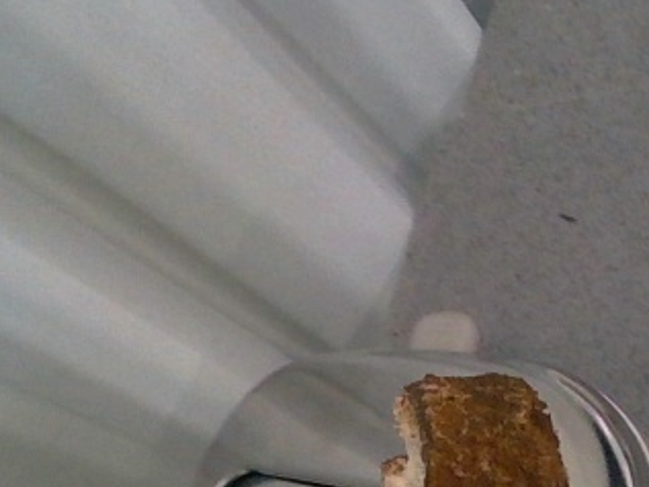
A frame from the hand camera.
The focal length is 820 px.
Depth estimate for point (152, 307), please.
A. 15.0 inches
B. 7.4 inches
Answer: A
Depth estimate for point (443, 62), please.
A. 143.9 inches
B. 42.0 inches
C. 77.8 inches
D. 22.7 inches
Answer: D
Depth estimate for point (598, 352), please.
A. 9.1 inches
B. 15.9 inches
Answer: B
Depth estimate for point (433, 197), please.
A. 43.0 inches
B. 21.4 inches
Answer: B
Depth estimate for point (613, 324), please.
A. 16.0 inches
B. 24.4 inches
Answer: A
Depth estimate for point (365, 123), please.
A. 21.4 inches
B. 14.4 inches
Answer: A
